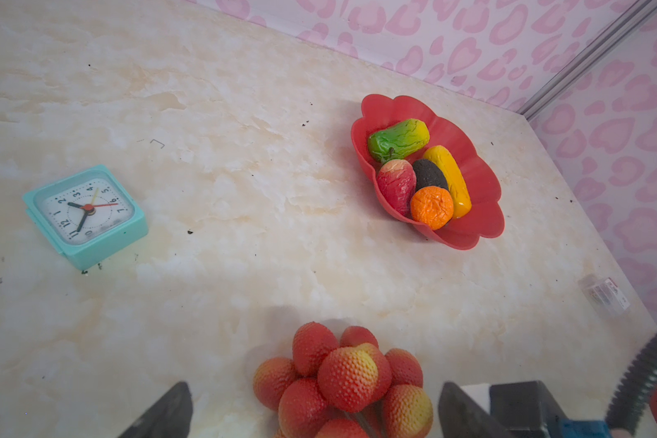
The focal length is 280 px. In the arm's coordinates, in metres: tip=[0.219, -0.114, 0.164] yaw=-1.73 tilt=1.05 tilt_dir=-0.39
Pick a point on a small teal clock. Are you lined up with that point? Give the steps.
Small teal clock: pixel (89, 217)
Going straight down, the gripper lands at: (237, 411)
Offset right in the picture ≈ -0.133 m
Offset up in the picture ≈ 0.122 m
Picture right, in the arm's axes = (cos(yaw), sin(yaw)) = (cos(-1.73), sin(-1.73)) = (-0.159, -0.987)
Picture up, in the arm's axes = (-sin(yaw), cos(yaw)) = (0.987, -0.159)
Move = offset right · picture right + offset up · picture up = -0.133 · (-0.159, -0.987) + 0.122 · (0.987, -0.159) = (0.142, 0.112) m
Goal = tip + move = (0.219, -0.114) + (0.142, 0.112) = (0.361, -0.002) m
Length of the move = √(0.142² + 0.112²) = 0.181 m
Lined up (within 0.02 m)? 0.181 ≥ 0.02, so no
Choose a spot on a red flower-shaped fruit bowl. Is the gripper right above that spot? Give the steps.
Red flower-shaped fruit bowl: pixel (385, 111)
Going straight down, the gripper lands at: (237, 411)
Offset right in the picture ≈ 0.166 m
Offset up in the picture ≈ 0.370 m
Picture right, in the arm's axes = (cos(yaw), sin(yaw)) = (cos(-1.73), sin(-1.73)) = (-0.159, -0.987)
Picture up, in the arm's axes = (-sin(yaw), cos(yaw)) = (0.987, -0.159)
Move = offset right · picture right + offset up · picture up = 0.166 · (-0.159, -0.987) + 0.370 · (0.987, -0.159) = (0.339, -0.223) m
Goal = tip + move = (0.219, -0.114) + (0.339, -0.223) = (0.558, -0.337) m
Length of the move = √(0.339² + (-0.223)²) = 0.406 m
Lined up (within 0.02 m)? 0.406 ≥ 0.02, so no
